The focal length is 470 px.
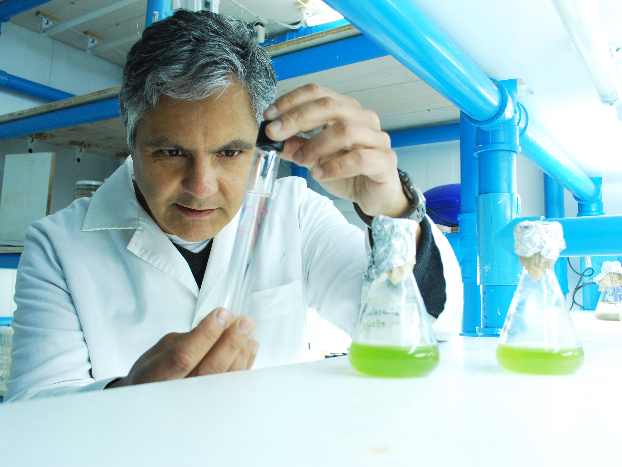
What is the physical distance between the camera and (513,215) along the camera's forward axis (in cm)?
95

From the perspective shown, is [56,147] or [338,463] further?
[56,147]

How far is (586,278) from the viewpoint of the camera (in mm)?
2181

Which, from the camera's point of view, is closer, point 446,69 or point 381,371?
point 381,371

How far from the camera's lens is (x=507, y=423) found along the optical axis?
0.29 m

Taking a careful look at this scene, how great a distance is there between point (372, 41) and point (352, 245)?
0.58m

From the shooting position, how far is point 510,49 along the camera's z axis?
0.81m

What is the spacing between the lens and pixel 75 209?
3.32 feet

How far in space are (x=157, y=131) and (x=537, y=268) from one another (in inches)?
24.6

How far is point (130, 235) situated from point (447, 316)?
651 mm

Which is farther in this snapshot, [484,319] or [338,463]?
[484,319]

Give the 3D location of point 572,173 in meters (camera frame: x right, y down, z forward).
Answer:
(0.81, -0.19, 1.45)

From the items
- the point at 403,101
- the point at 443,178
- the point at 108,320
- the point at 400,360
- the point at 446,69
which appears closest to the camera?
the point at 400,360

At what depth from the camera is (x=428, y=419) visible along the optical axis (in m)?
0.29

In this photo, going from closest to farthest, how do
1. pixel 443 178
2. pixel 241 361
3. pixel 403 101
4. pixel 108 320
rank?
pixel 241 361
pixel 108 320
pixel 403 101
pixel 443 178

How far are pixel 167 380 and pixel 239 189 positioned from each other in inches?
19.8

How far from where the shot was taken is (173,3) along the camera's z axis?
1165 millimetres

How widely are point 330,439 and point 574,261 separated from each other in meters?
2.43

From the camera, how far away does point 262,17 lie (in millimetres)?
2641

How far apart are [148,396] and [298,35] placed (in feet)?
8.87

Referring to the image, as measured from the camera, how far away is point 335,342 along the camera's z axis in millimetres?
2110

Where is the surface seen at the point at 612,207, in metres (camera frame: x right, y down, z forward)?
(1.39, -0.12, 2.14)

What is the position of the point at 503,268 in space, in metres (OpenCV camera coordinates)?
(0.37, 0.07, 0.90)
